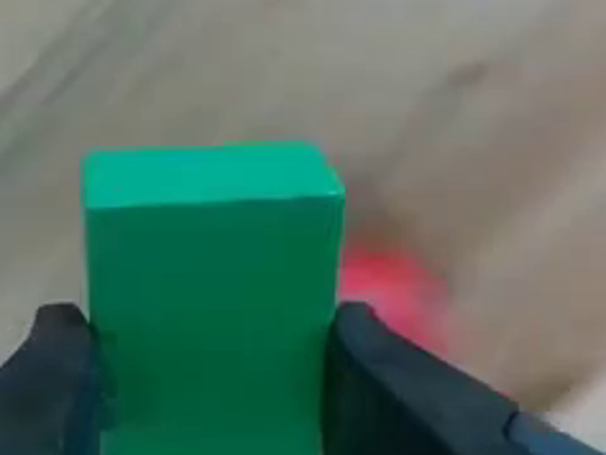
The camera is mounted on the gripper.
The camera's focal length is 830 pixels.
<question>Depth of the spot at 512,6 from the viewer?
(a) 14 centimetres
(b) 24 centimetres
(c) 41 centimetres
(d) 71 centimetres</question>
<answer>(a) 14 centimetres</answer>
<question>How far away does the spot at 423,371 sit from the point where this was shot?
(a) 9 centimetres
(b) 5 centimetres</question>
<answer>(a) 9 centimetres</answer>
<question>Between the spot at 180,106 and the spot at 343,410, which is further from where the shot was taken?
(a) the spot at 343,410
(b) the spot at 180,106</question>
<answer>(b) the spot at 180,106</answer>
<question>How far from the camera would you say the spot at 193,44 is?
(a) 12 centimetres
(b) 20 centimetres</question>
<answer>(a) 12 centimetres</answer>
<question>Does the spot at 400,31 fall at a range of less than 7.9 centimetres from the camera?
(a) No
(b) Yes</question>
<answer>(a) No</answer>
